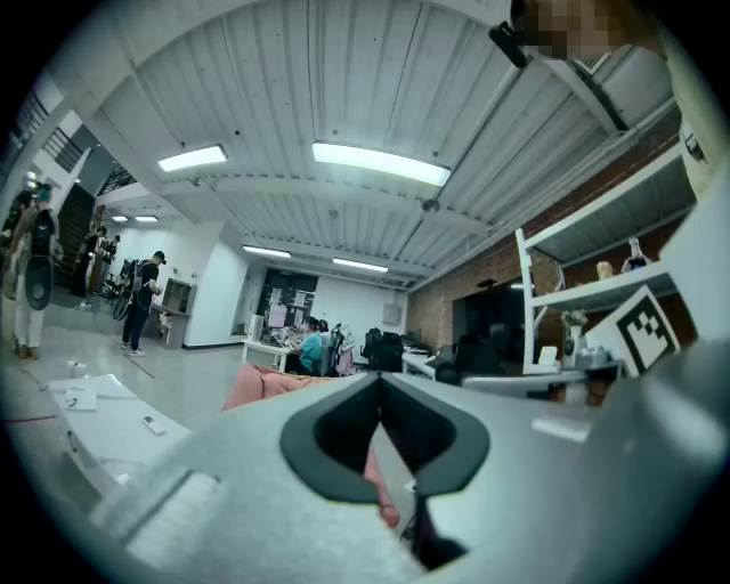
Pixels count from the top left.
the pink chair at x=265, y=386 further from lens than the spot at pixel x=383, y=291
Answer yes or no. no
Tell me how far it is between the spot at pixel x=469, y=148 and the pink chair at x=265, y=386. 7.8 ft
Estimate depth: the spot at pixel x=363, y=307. 16.0 ft
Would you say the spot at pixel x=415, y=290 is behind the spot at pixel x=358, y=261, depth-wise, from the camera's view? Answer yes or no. yes
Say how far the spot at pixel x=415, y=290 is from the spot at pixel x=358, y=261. 6.8 ft
